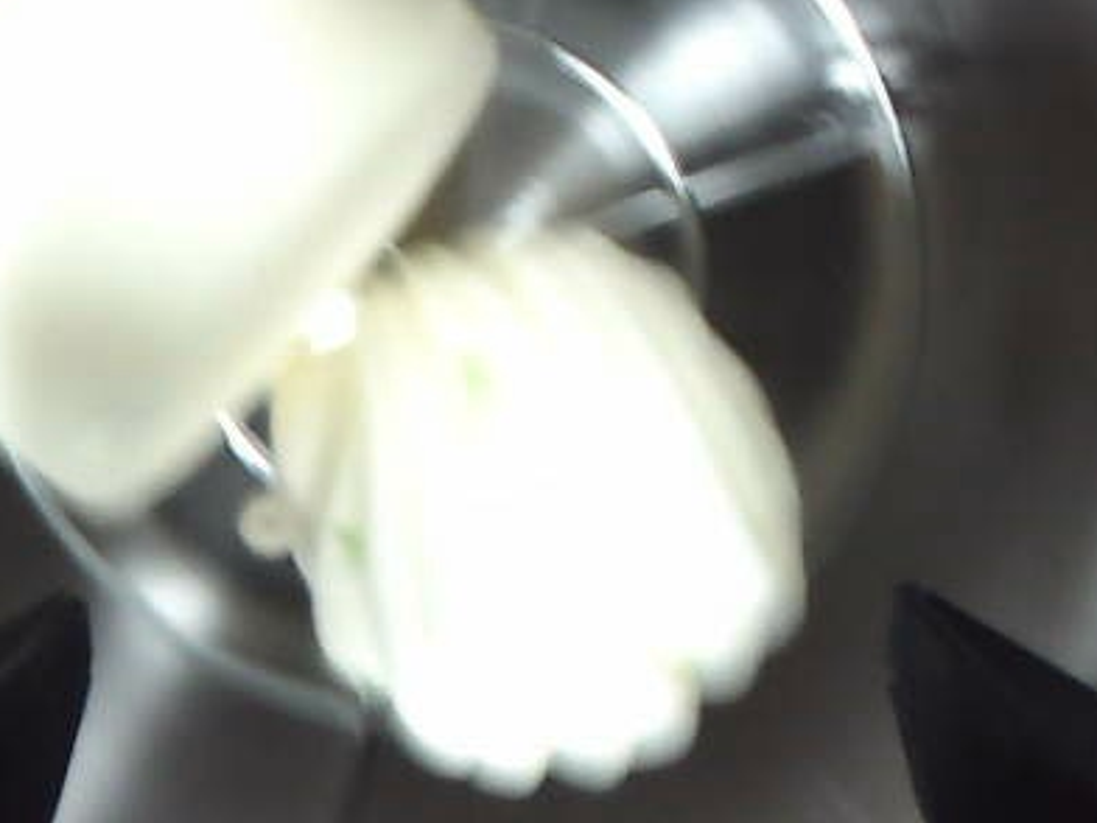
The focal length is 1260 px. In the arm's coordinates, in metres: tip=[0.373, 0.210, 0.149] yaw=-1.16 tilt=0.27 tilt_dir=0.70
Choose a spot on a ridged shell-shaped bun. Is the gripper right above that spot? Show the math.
Ridged shell-shaped bun: pixel (538, 505)
Going straight down, the gripper lands at: (513, 556)
Offset right in the image ≈ 0.003 m
Offset up in the image ≈ 0.006 m
Image right, in the arm's axes = (cos(yaw), sin(yaw)) = (cos(-1.16), sin(-1.16)) = (0.399, -0.917)
Image up, in the arm's axes = (-sin(yaw), cos(yaw)) = (0.917, 0.399)
Move = offset right * image right + offset up * image up = 0.003 * (0.399, -0.917) + 0.006 * (0.917, 0.399) = (0.007, 0.000) m
Target = tip + move = (0.373, 0.210) + (0.007, 0.000) = (0.380, 0.210) m
Length of the move = sqrt(0.007^2 + 0.000^2) = 0.007 m
Lined up (within 0.02 m)? 0.007 < 0.02, so yes
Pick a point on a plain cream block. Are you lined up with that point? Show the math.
Plain cream block: pixel (163, 152)
Going straight down, the gripper lands at: (513, 556)
Offset right in the image ≈ -0.038 m
Offset up in the image ≈ 0.047 m
Image right, in the arm's axes = (cos(yaw), sin(yaw)) = (cos(-1.16), sin(-1.16)) = (0.399, -0.917)
Image up, in the arm's axes = (-sin(yaw), cos(yaw)) = (0.917, 0.399)
Move = offset right * image right + offset up * image up = -0.038 * (0.399, -0.917) + 0.047 * (0.917, 0.399) = (0.028, 0.054) m
Target = tip + move = (0.373, 0.210) + (0.028, 0.054) = (0.401, 0.264) m
Length of the move = sqrt(0.028^2 + 0.054^2) = 0.061 m
Lined up (within 0.02 m)? 0.061 >= 0.02, so no
